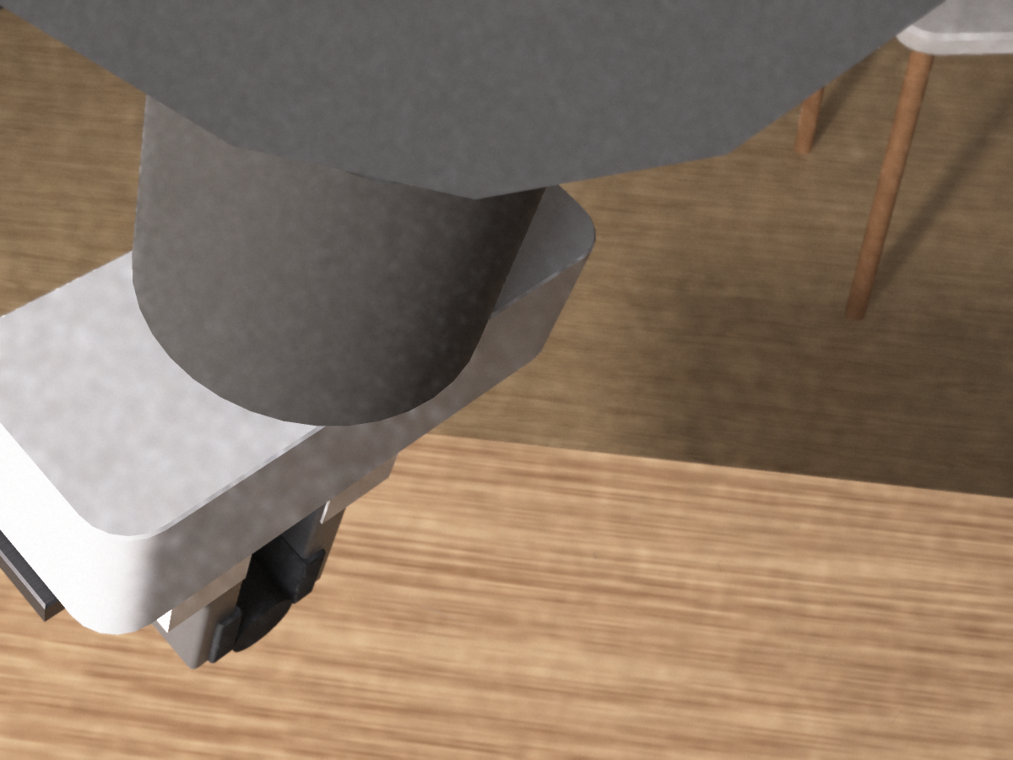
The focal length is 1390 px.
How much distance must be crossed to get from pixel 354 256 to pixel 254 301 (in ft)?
0.065

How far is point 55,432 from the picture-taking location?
0.694 ft

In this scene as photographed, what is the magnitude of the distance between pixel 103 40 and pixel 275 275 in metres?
0.069

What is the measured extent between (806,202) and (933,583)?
1485 mm

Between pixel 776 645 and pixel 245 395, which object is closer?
pixel 245 395

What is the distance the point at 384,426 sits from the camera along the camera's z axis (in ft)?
0.816

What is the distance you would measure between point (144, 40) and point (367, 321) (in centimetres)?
7.9

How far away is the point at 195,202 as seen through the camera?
191 millimetres

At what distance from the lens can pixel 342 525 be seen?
2.385 feet

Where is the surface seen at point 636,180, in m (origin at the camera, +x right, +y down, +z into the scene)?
(0.200, -0.309, 2.155)

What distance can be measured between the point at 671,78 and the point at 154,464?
0.421 ft

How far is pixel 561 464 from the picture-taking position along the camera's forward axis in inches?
29.80

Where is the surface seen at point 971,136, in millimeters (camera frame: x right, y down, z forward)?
(747, -391, 2241)

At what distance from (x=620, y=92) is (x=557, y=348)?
70.45 inches

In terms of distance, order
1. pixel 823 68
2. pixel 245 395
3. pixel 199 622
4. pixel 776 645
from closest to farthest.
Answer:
pixel 823 68 → pixel 245 395 → pixel 199 622 → pixel 776 645

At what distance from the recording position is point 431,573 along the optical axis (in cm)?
70.6

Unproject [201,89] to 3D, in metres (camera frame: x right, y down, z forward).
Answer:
(-0.028, -0.026, 0.126)

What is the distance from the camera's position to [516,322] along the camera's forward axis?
0.854ft

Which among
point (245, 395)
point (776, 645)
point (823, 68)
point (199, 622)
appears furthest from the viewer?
point (776, 645)

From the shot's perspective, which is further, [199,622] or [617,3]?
[199,622]

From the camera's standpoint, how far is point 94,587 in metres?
0.219

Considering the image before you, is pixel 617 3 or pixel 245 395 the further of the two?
pixel 245 395

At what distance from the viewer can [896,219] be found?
2096 mm
